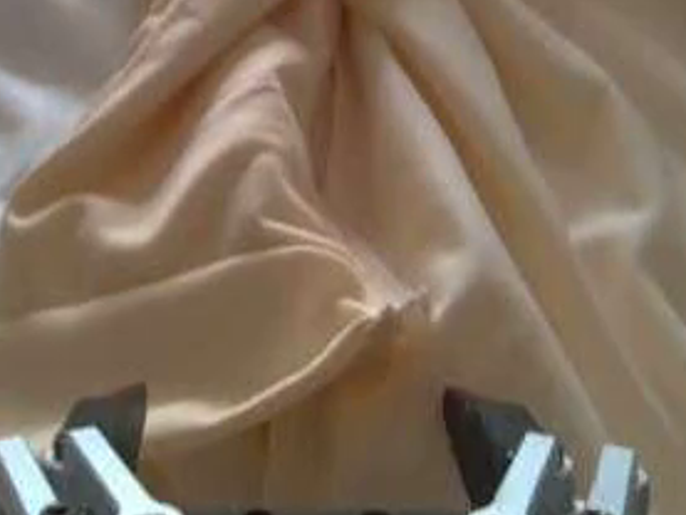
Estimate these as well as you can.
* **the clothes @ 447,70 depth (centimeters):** 29.2
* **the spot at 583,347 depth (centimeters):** 25.2
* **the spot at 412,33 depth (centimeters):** 30.0
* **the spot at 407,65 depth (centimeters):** 30.2
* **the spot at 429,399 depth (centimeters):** 23.6
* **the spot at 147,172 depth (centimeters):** 27.9
